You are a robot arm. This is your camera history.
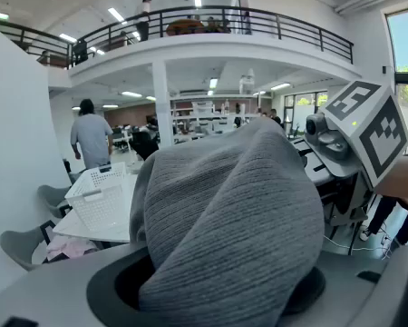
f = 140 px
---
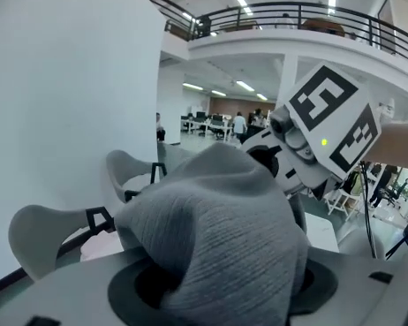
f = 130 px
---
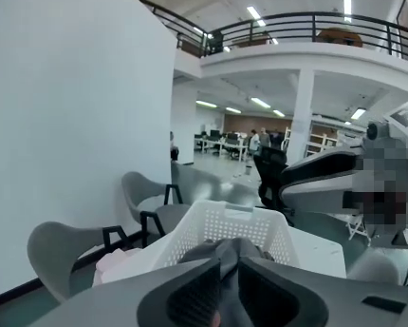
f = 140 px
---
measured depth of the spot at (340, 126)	1.6 m.
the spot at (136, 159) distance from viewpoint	1.2 m.
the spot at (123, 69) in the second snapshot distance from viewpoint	0.9 m.
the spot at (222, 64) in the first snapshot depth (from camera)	3.0 m.
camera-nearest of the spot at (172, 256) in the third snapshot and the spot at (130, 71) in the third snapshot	The spot at (172, 256) in the third snapshot.
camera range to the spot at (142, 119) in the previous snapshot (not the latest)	1.2 m.
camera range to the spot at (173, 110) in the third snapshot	4.3 m.
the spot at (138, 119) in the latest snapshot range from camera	1.2 m.
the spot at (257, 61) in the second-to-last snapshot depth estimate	2.5 m.
